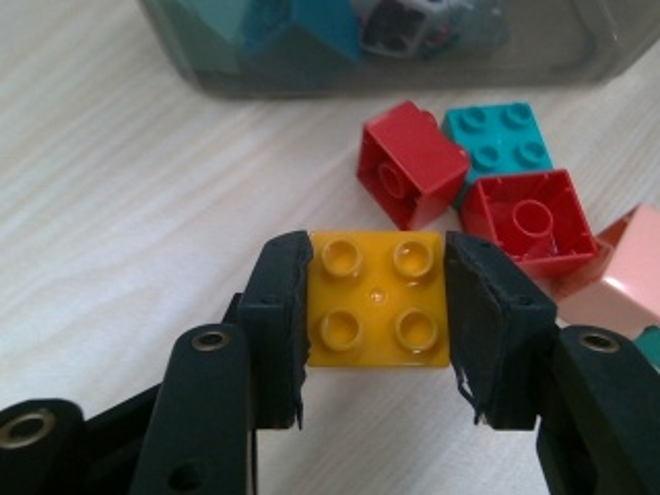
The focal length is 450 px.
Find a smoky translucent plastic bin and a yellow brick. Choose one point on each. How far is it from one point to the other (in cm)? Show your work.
Smoky translucent plastic bin: at (248, 46), depth ≈ 15.7 cm
Yellow brick: at (376, 271), depth ≈ 10.8 cm
Difference in the image plane ≈ 8.7 cm
Depth difference = 15.7 - 10.8 = 4.9 cm
Distance = √(difference in the image plane² + depth difference²) = √(8.7² + 4.9²) = 10.0 cm
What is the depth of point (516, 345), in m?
0.074
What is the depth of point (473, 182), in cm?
14.7
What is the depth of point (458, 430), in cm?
13.7
